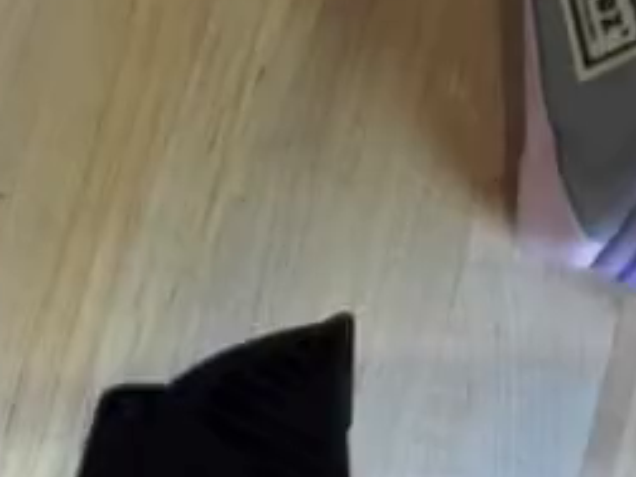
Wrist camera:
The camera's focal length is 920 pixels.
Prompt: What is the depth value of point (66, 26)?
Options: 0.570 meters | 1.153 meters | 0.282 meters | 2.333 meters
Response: 0.282 meters

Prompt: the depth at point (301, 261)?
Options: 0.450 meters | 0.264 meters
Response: 0.264 meters

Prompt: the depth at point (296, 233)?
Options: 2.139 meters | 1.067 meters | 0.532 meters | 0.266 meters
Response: 0.266 meters

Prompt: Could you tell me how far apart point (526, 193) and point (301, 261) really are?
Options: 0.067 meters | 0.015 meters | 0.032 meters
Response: 0.067 meters

